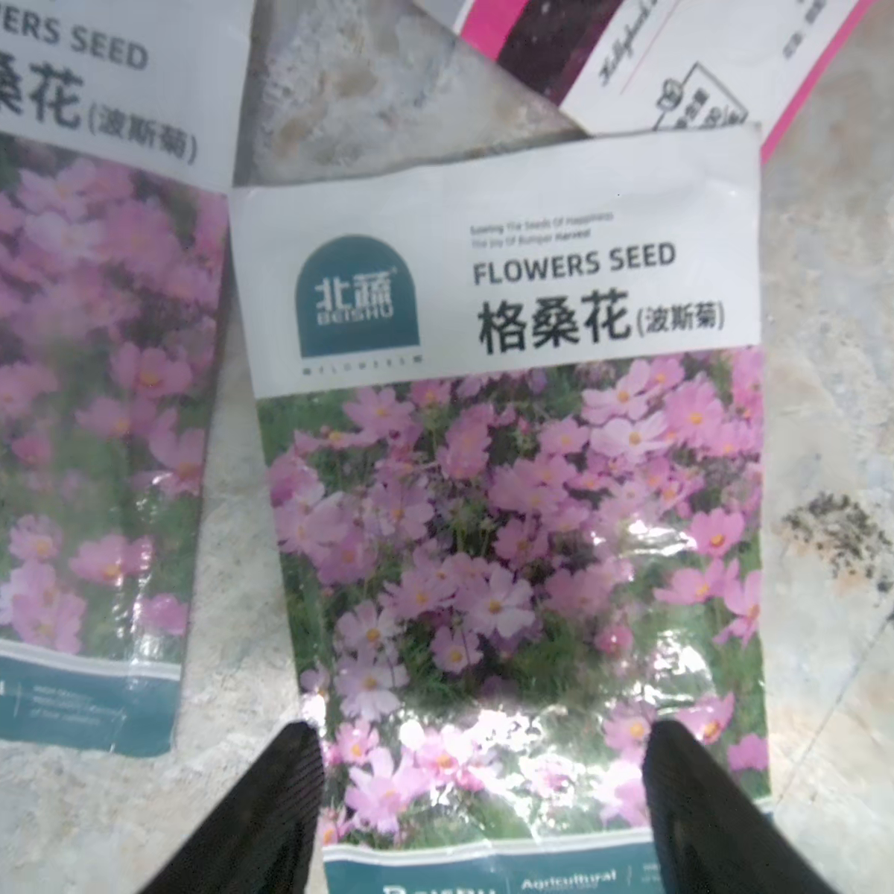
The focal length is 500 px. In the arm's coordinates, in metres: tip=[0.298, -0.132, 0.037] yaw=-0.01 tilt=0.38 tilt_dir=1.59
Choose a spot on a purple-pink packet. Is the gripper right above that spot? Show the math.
Purple-pink packet: pixel (509, 502)
Spot straight below the gripper: (483, 657)
Error right in the picture: about 0.007 m
Error up in the picture: about 0.038 m
Picture right, in the arm's axes = (cos(yaw), sin(yaw)) = (cos(-0.01), sin(-0.01)) = (1.000, -0.010)
Picture up, in the arm's axes = (-sin(yaw), cos(yaw)) = (0.010, 1.000)
Move = error right * picture right + error up * picture up = 0.007 * (1.000, -0.010) + 0.038 * (0.010, 1.000) = (0.007, 0.038) m
Goal = tip + move = (0.298, -0.132) + (0.007, 0.038) = (0.305, -0.094) m
Length of the move = sqrt(0.007^2 + 0.038^2) = 0.039 m
Lined up (within 0.02 m)? 0.039 >= 0.02, so no
